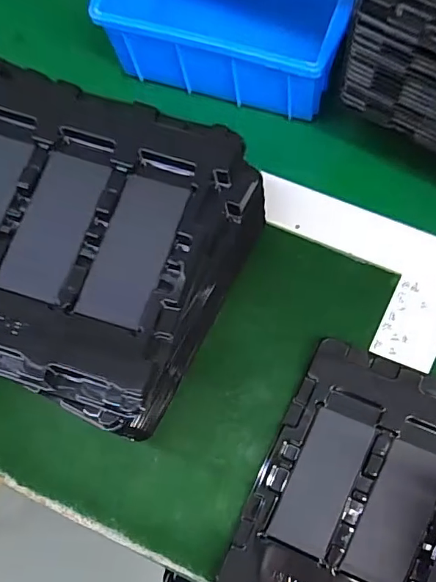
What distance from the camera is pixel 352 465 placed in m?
0.34

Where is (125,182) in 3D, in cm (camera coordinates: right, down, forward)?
(-6.4, -6.7, 38.5)

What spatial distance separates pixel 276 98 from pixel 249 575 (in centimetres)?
39.2

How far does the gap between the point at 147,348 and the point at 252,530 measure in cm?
16.0

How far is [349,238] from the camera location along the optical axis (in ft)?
1.41

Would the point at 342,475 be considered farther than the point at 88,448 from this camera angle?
No

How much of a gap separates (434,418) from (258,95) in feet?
1.01

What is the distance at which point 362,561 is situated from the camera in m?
0.31

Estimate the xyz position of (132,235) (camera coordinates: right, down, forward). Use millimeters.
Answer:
(-59, -30, 371)

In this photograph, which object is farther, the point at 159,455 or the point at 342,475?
the point at 159,455

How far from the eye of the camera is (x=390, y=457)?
1.118 ft

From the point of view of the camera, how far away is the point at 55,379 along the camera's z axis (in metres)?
0.33

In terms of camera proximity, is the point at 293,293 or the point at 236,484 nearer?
the point at 236,484

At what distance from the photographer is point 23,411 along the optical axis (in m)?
0.41

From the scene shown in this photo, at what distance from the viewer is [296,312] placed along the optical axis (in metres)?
0.41

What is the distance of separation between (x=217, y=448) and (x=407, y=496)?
15.4 centimetres

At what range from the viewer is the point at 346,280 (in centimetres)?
41.3

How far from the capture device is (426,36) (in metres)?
0.34

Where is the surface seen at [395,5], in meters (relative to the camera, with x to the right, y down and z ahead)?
(0.109, -0.159, 0.342)

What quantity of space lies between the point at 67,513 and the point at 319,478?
212mm

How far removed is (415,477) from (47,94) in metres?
0.40
